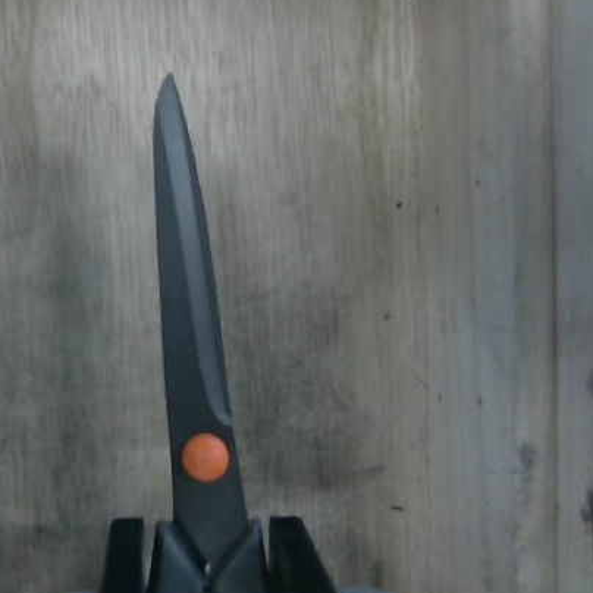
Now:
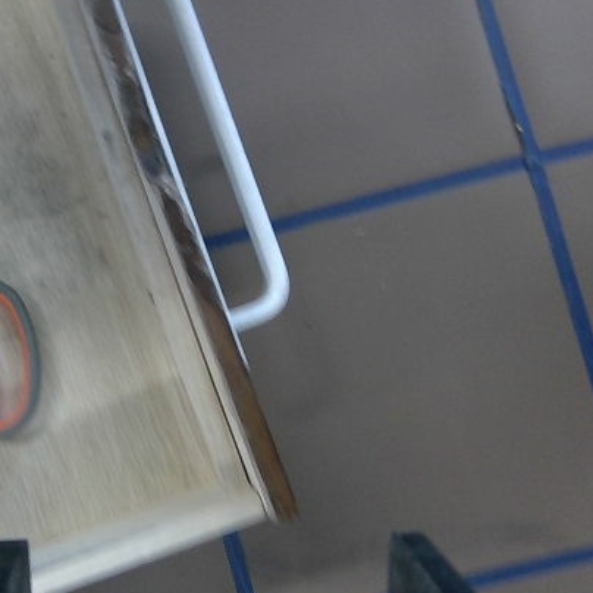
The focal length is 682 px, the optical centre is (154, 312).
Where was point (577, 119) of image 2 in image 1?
out of view
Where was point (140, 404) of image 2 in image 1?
out of view
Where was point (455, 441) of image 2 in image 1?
out of view
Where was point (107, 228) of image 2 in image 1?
[398, 528]
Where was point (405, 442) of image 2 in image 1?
out of view
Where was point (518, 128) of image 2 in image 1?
out of view
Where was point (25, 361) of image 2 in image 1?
out of view
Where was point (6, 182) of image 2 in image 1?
[261, 410]
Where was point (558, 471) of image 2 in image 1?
out of view
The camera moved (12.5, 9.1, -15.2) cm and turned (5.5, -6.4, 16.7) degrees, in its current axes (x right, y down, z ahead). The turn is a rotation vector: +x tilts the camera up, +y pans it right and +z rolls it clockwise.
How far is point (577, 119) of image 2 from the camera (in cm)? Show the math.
In image 1: out of view, so can't triangulate
Estimated depth ≈ 41.5 cm
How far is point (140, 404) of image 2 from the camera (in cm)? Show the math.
In image 1: out of view, so can't triangulate
Estimated depth ≈ 31.6 cm
